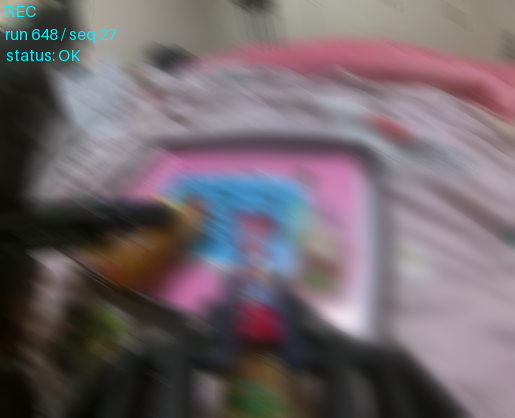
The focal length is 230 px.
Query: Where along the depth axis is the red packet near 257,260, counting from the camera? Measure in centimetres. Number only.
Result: 13
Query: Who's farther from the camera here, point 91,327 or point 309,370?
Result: point 91,327
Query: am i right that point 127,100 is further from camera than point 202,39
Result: No.
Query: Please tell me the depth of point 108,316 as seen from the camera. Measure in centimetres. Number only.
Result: 16
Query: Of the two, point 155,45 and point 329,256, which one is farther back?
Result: point 155,45
